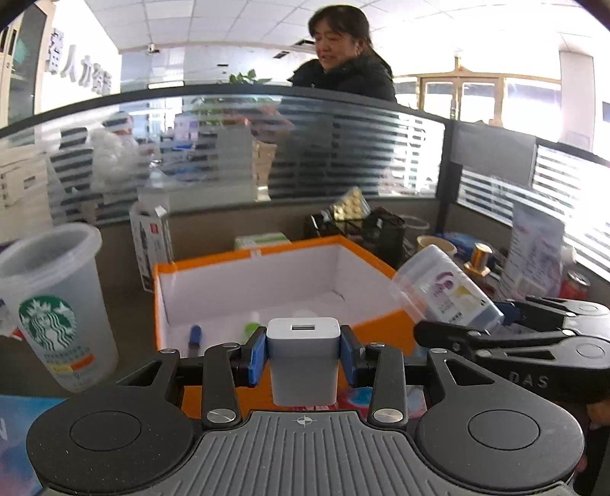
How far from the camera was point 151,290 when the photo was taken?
1.485ft

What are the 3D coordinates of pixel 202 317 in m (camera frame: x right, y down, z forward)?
(-0.153, 0.080, 0.398)

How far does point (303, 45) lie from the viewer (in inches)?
148.98

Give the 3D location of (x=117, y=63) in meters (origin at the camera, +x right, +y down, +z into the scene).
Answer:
(-2.824, -2.994, 2.735)

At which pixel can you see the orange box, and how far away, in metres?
(263, 256), 0.402 metres

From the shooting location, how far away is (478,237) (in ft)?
2.01

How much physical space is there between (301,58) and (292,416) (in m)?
5.36

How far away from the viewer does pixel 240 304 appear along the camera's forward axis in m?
0.42

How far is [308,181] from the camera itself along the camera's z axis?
53.5cm

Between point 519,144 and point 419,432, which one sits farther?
point 519,144

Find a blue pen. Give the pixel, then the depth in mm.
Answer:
(195,336), 351 mm

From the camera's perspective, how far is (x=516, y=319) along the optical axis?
0.17 meters

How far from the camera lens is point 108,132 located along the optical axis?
34.5 centimetres

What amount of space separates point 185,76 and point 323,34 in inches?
165.18

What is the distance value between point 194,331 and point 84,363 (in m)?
0.16

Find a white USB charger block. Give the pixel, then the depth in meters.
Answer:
[303,359], 0.121 meters

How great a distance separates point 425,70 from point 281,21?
245.7 cm

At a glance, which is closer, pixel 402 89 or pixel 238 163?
pixel 238 163

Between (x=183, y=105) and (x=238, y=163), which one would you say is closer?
(x=183, y=105)

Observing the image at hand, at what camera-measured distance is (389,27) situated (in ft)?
8.73
